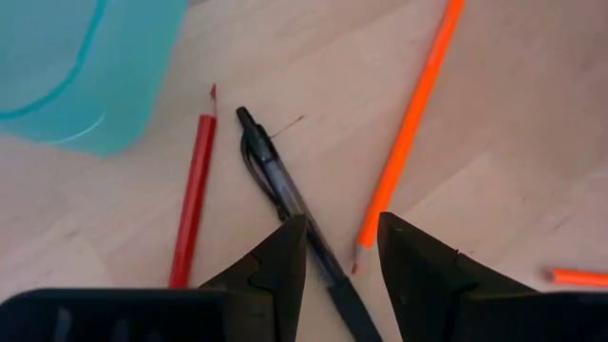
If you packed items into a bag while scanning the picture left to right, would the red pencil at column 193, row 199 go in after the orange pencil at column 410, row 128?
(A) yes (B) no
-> (B)
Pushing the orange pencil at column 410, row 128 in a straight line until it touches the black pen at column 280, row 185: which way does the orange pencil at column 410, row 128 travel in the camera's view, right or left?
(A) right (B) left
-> (B)
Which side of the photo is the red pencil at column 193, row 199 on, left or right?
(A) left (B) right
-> (A)
